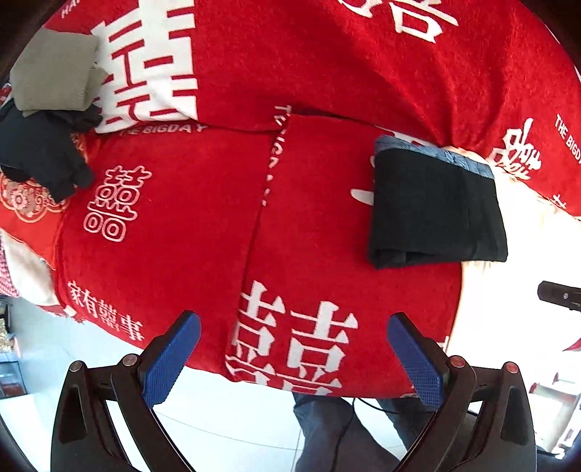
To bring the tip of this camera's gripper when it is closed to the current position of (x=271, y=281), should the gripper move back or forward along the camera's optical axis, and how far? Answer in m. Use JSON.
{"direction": "forward", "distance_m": 0.201}

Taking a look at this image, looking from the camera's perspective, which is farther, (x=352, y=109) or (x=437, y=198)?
(x=352, y=109)

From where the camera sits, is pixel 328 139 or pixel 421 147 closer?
pixel 421 147

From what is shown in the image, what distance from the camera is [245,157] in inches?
15.59

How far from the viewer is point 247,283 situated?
33.9 cm

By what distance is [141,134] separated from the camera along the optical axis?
1.348ft

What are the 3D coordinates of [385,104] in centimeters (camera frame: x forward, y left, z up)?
(31.3, -16.5, 24.9)

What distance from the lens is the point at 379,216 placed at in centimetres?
29.0

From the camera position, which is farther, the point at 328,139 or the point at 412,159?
the point at 328,139

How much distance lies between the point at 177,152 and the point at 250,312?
0.344m

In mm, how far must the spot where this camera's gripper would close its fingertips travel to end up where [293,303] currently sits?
193

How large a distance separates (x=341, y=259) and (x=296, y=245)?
0.071 metres

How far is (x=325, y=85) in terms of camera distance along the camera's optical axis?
313 millimetres

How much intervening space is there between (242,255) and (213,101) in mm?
304

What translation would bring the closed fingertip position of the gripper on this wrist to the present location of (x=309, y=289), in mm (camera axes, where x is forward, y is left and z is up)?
(188, -26, -27)

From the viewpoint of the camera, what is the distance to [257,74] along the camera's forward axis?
0.308m

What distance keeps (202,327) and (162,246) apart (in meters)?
0.153

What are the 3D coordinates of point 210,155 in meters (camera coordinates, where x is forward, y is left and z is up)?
(0.390, 0.157, 0.176)

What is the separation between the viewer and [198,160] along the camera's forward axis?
0.385 m

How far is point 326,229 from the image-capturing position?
34.1 centimetres

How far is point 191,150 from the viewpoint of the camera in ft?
1.281

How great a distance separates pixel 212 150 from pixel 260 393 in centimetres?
84.3

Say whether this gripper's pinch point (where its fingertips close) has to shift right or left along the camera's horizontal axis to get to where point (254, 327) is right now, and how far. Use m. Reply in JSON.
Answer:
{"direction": "left", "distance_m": 0.056}

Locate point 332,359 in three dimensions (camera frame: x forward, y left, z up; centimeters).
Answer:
(30.1, -6.0, -16.9)

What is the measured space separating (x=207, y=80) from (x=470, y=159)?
50.5 cm
